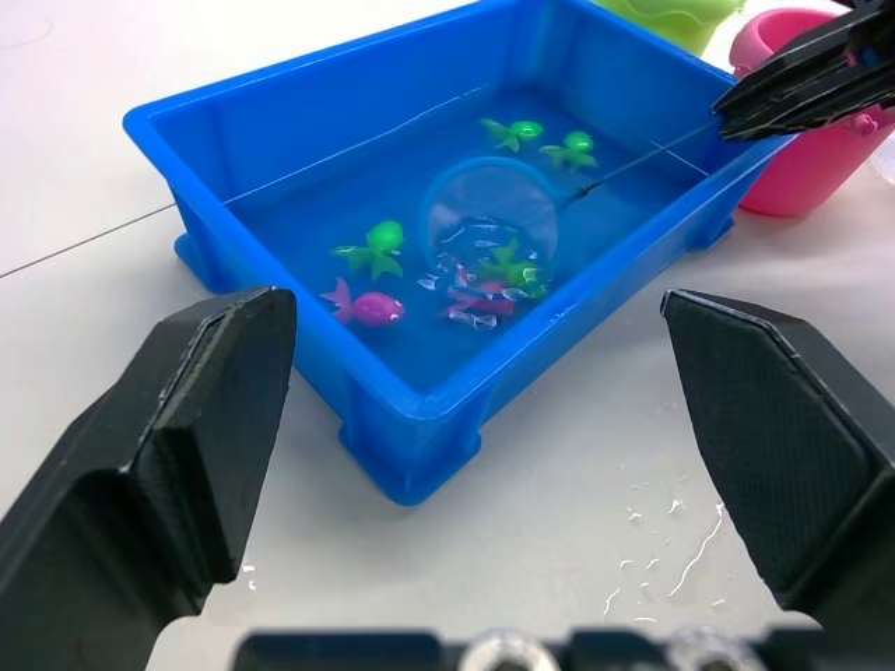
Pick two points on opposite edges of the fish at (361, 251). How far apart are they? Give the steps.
True size ≈ 3.2 cm
Endpoints: (336, 255), (400, 247)
Size in the image = √((400 - 336)² + (255 - 247)²) = 64 px
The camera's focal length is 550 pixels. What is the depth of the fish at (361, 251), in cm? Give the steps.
Depth = focal length · true size / size in the image = 550 · 3.2 / 64 = 27.5 cm
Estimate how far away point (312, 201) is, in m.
0.293
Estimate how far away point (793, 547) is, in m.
0.065
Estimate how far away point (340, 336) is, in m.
0.179
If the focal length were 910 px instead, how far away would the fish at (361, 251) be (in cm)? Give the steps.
Depth = focal length · true size / size in the image = 910 · 3.2 / 64 = 45.5 cm
